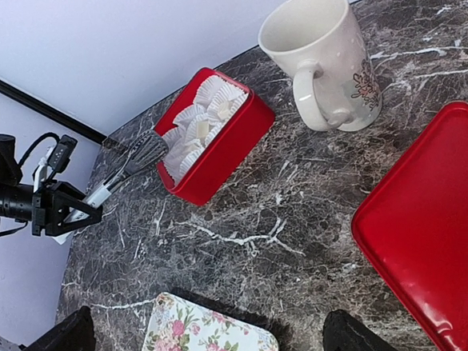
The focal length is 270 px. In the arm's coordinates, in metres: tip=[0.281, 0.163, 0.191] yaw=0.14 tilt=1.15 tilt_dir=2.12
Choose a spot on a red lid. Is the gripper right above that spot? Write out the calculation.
Red lid: pixel (411, 230)
Going straight down, the gripper lands at: (343, 324)
Offset right in the picture ≈ 0.080 m
Offset up in the picture ≈ 0.067 m
Picture right, in the arm's axes = (cos(yaw), sin(yaw)) = (cos(0.14), sin(0.14)) = (0.990, 0.140)
Picture up, in the arm's axes = (-sin(yaw), cos(yaw)) = (-0.140, 0.990)
Move = offset right * picture right + offset up * picture up = 0.080 * (0.990, 0.140) + 0.067 * (-0.140, 0.990) = (0.070, 0.078) m
Goal = tip + move = (0.281, 0.163) + (0.070, 0.078) = (0.351, 0.241) m
Length of the move = sqrt(0.070^2 + 0.078^2) = 0.105 m
Lined up (within 0.02 m)? 0.105 >= 0.02, so no
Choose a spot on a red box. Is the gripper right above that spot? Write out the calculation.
Red box: pixel (250, 124)
Going straight down, the gripper lands at: (343, 324)
Offset right in the picture ≈ -0.060 m
Offset up in the picture ≈ 0.256 m
Picture right, in the arm's axes = (cos(yaw), sin(yaw)) = (cos(0.14), sin(0.14)) = (0.990, 0.140)
Picture up, in the arm's axes = (-sin(yaw), cos(yaw)) = (-0.140, 0.990)
Move = offset right * picture right + offset up * picture up = -0.060 * (0.990, 0.140) + 0.256 * (-0.140, 0.990) = (-0.095, 0.245) m
Goal = tip + move = (0.281, 0.163) + (-0.095, 0.245) = (0.186, 0.408) m
Length of the move = sqrt((-0.095)^2 + 0.245^2) = 0.263 m
Lined up (within 0.02 m)? 0.263 >= 0.02, so no
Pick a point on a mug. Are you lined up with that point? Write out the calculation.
Mug: pixel (319, 61)
Going straight down, the gripper lands at: (343, 324)
Offset right in the picture ≈ 0.064 m (measured in the arm's xy plane; from this camera angle, the point appears left of the landing spot)
Offset up in the picture ≈ 0.184 m
Picture right, in the arm's axes = (cos(yaw), sin(yaw)) = (cos(0.14), sin(0.14)) = (0.990, 0.140)
Picture up, in the arm's axes = (-sin(yaw), cos(yaw)) = (-0.140, 0.990)
Move = offset right * picture right + offset up * picture up = 0.064 * (0.990, 0.140) + 0.184 * (-0.140, 0.990) = (0.038, 0.191) m
Goal = tip + move = (0.281, 0.163) + (0.038, 0.191) = (0.319, 0.354) m
Length of the move = sqrt(0.038^2 + 0.191^2) = 0.195 m
Lined up (within 0.02 m)? 0.195 >= 0.02, so no
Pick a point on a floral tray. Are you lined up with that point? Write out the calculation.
Floral tray: pixel (194, 344)
Going straight down, the gripper lands at: (343, 324)
Offset right in the picture ≈ -0.191 m
Offset up in the picture ≈ -0.007 m
Picture right, in the arm's axes = (cos(yaw), sin(yaw)) = (cos(0.14), sin(0.14)) = (0.990, 0.140)
Picture up, in the arm's axes = (-sin(yaw), cos(yaw)) = (-0.140, 0.990)
Move = offset right * picture right + offset up * picture up = -0.191 * (0.990, 0.140) + (-0.007) * (-0.140, 0.990) = (-0.188, -0.034) m
Goal = tip + move = (0.281, 0.163) + (-0.188, -0.034) = (0.093, 0.129) m
Length of the move = sqrt((-0.188)^2 + (-0.034)^2) = 0.191 m
Lined up (within 0.02 m)? 0.191 >= 0.02, so no
